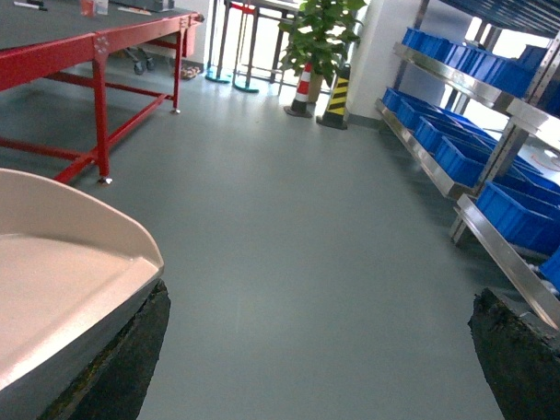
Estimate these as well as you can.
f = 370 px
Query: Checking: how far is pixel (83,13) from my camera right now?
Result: 75.5 in
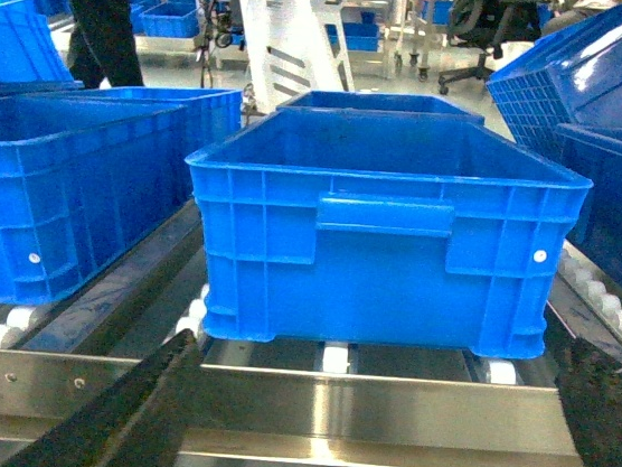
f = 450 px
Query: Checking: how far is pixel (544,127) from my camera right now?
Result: 35.1 in
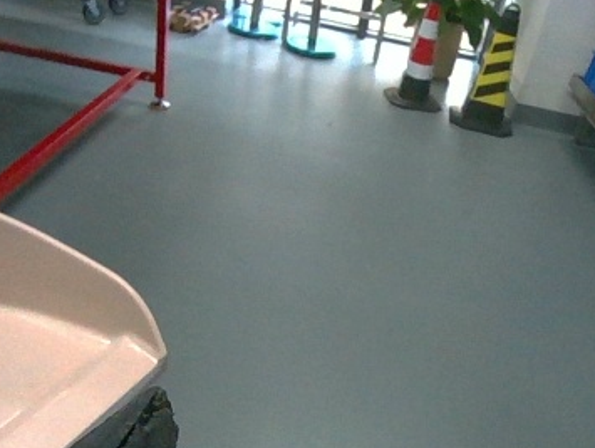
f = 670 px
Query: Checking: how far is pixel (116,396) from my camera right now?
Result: 10.3 in
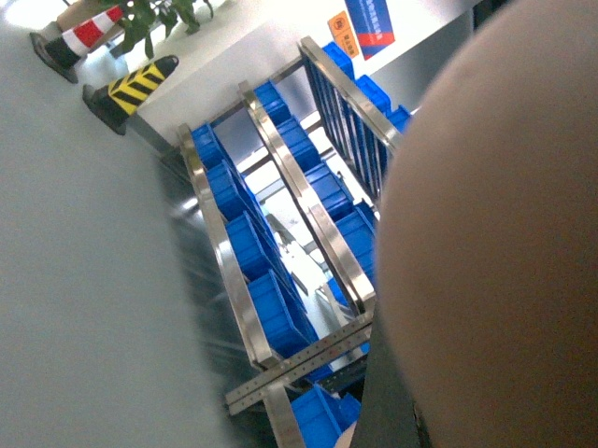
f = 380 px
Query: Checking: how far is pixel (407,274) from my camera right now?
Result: 2.5 in
